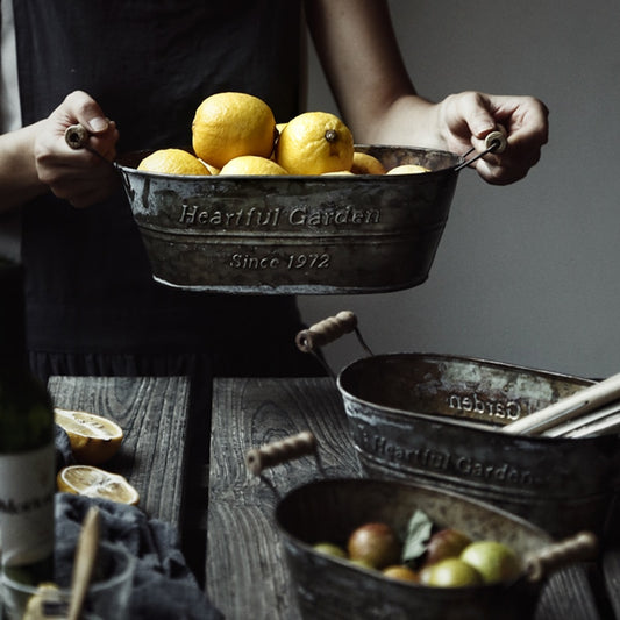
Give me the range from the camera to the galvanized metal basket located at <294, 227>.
~1.35 m
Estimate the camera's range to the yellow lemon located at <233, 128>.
~1.40 m
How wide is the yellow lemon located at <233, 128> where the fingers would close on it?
~0.07 m
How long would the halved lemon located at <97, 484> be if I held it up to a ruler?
~0.07 m
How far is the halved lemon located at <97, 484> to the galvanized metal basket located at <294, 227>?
~0.27 m
